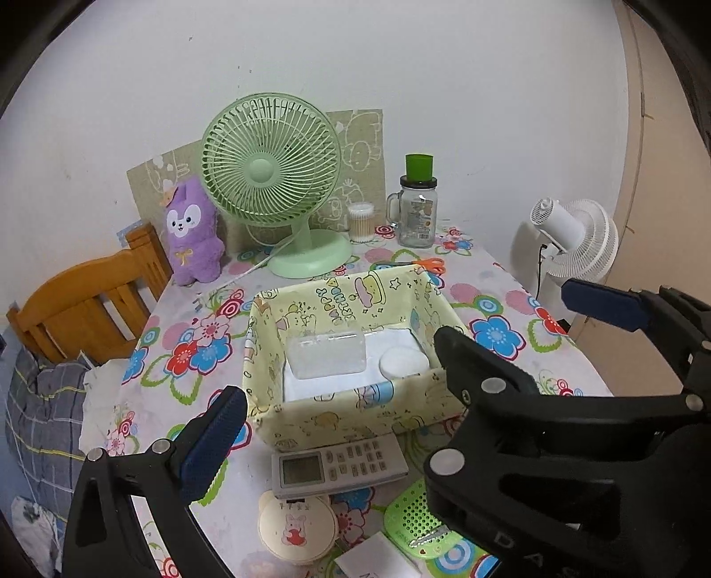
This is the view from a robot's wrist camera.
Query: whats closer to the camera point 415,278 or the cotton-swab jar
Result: point 415,278
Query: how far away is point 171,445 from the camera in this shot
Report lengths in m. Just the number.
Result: 0.065
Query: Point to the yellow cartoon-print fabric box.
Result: 355,413
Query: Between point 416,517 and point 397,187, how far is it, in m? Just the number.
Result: 0.627
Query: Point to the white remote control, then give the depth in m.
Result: 339,465, 0.213 m
